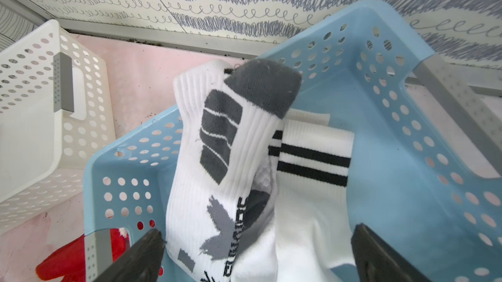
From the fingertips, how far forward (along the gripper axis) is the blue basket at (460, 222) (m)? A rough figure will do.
0.05 metres
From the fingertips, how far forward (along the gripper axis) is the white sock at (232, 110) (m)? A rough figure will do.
0.06 metres
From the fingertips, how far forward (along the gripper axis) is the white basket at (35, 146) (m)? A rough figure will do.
0.21 metres
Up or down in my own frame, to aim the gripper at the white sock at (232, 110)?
up
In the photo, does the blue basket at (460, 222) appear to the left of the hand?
no
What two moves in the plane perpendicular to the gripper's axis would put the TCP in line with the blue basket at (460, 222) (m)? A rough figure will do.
right: 0.17 metres, then down: 0.05 metres
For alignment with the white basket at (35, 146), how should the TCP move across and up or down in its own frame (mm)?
left: 365 millimetres, then down: 88 millimetres
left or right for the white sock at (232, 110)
left
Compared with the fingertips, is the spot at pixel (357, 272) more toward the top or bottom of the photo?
bottom
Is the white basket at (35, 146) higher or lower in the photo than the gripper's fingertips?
higher
